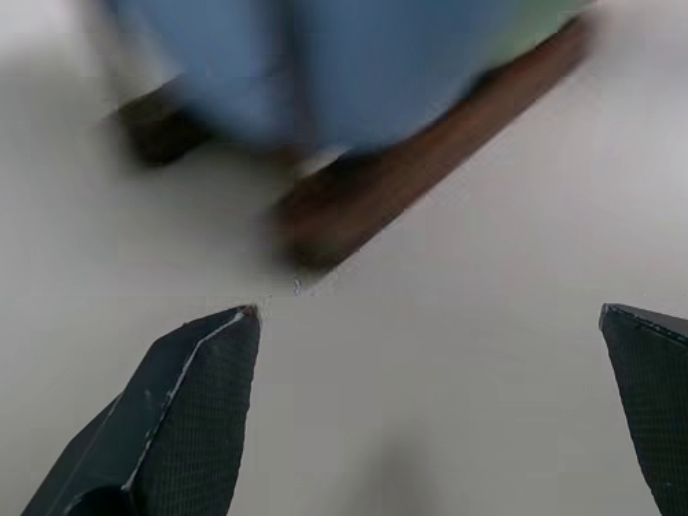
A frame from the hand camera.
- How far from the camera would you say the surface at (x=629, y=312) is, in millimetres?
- 90 mm
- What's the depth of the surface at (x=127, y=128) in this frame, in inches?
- 8.6 in
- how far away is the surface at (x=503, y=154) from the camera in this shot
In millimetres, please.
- 225 mm
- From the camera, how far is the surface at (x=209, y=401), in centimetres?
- 7.7 cm
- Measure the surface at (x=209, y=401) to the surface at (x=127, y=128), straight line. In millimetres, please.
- 171 mm
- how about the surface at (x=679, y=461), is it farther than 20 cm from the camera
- No
